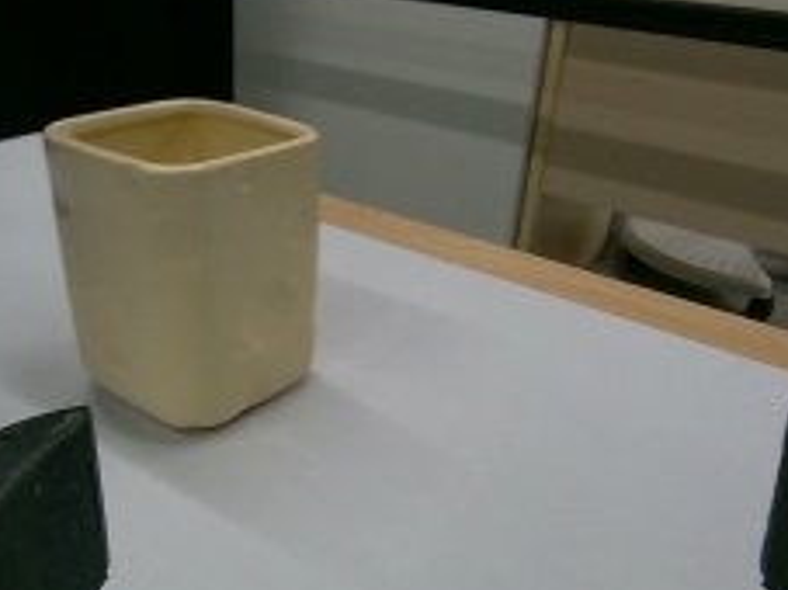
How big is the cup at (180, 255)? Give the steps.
Physical size ≈ 13.7 cm
Edge pixels: (180, 102), (180, 425)
Size in the image = 425 − 102 = 323 px
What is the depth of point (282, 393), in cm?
33.3
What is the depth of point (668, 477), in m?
0.297
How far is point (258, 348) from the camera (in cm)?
29.6
